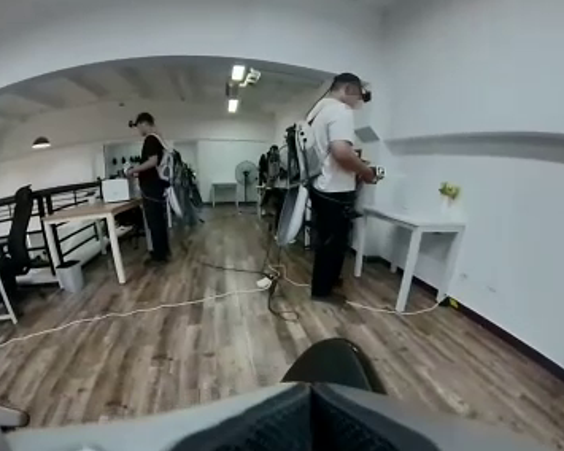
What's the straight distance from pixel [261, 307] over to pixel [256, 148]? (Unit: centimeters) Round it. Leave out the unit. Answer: 579
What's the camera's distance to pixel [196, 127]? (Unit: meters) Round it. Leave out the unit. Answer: 6.42
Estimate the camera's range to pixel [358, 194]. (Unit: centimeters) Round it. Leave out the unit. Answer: 312
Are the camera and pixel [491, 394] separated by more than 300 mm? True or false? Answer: true
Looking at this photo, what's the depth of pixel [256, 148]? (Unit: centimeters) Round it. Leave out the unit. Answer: 687
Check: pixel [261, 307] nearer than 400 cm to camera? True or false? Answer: true
